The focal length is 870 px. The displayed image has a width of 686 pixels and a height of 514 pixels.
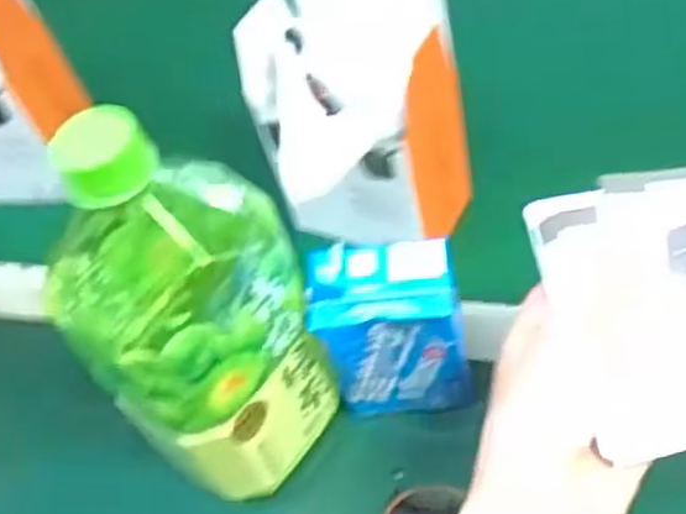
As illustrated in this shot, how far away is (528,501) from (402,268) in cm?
12.2

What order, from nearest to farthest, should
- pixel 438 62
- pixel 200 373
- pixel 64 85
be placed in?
pixel 200 373 → pixel 438 62 → pixel 64 85

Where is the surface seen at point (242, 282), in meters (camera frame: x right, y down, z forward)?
(-0.039, 0.010, 0.350)

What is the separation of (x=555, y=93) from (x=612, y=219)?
0.303 m

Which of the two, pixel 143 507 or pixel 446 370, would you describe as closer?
pixel 446 370

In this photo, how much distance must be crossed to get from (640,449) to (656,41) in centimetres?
38.8

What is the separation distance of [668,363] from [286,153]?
0.740ft

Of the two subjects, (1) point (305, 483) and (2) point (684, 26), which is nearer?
(1) point (305, 483)

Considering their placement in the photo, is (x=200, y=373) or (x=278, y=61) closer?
(x=200, y=373)

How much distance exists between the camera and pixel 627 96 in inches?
24.37

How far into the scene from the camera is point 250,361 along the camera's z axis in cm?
37.6

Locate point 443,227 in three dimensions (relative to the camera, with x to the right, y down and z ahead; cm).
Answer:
(6.1, -1.8, 52.1)

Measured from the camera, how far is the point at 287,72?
0.456 meters

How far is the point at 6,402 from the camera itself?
0.505 metres

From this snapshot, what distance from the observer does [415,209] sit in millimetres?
483

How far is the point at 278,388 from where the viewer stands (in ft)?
1.334

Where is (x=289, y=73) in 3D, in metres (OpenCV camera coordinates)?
(-0.027, -0.095, 0.457)

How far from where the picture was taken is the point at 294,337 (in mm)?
398

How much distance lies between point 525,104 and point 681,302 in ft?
1.076

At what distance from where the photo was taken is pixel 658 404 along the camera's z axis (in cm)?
32.3

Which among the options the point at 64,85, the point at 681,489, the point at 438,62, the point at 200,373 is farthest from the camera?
the point at 64,85

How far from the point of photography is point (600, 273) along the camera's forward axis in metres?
0.343

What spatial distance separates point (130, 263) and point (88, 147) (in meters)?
0.101
